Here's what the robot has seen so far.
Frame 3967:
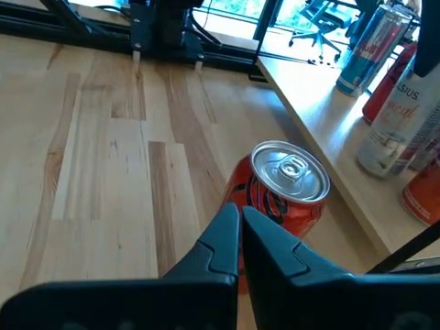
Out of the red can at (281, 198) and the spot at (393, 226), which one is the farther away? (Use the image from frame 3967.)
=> I think the spot at (393, 226).
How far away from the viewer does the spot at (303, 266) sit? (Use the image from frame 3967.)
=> Estimated at 6.2 centimeters.
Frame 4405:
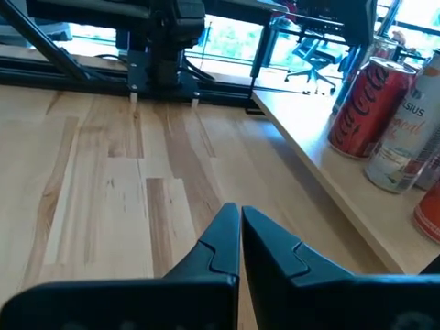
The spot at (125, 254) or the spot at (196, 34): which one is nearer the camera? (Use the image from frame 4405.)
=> The spot at (125, 254), by the look of it.
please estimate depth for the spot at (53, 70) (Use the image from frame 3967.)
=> Maybe 40.8 centimeters.
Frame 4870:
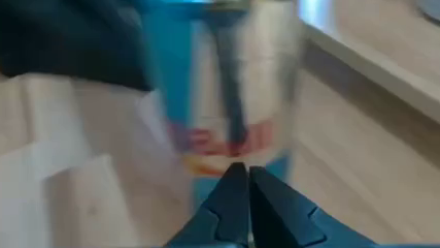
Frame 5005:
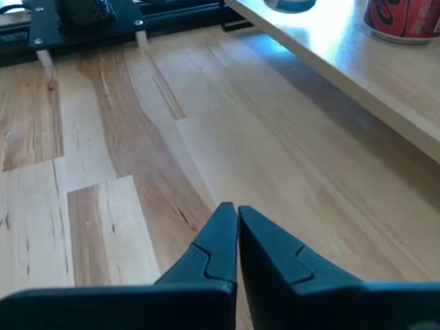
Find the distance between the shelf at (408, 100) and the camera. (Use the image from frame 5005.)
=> 20.5 centimeters or so.
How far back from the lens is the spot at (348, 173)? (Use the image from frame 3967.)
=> About 35.0 centimeters.
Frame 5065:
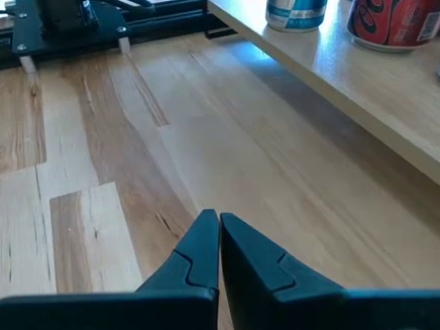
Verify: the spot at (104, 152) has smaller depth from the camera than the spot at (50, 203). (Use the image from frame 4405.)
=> no
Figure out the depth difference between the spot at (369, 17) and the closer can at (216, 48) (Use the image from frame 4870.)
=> 13.2 centimeters farther.
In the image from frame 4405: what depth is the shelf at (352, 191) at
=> Approximately 34.1 centimeters.
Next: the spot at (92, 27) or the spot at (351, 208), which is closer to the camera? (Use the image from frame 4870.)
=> The spot at (92, 27) sits closer.
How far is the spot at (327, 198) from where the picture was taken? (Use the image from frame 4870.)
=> Maybe 18.3 centimeters.
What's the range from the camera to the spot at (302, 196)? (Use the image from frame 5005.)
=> I'd estimate 21.0 centimeters.
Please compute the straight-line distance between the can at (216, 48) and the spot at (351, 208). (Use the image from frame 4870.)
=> About 12.6 centimeters.
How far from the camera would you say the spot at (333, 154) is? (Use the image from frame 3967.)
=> The spot at (333, 154) sits about 36.9 centimeters away.
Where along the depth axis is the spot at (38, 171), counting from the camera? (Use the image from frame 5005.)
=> Approximately 23.2 centimeters.
